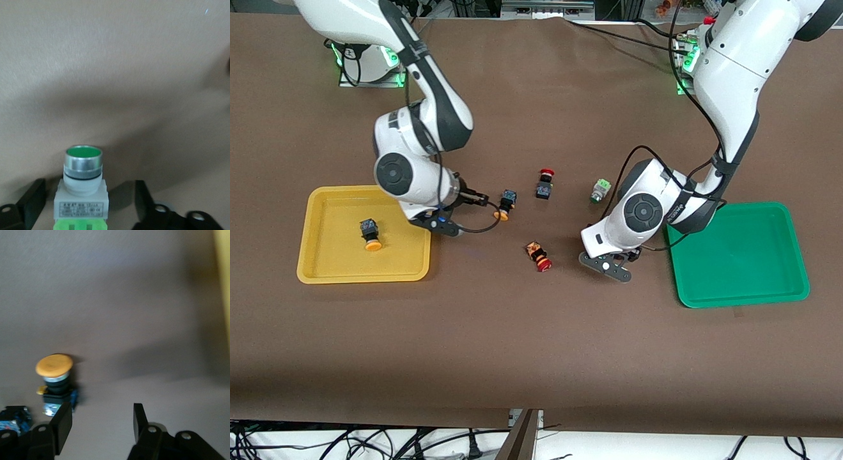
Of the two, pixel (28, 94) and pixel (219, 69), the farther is pixel (219, 69).
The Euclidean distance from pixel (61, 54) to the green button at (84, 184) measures 9.2 cm.
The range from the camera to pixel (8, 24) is 12.2 cm.
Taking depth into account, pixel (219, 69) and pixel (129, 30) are 8.0 cm apart.
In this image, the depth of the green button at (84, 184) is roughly 12.4 cm.
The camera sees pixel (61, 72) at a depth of 13.3 cm.
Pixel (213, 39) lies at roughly 15.0 cm from the camera.
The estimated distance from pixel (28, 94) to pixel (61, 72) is 2.9 cm.
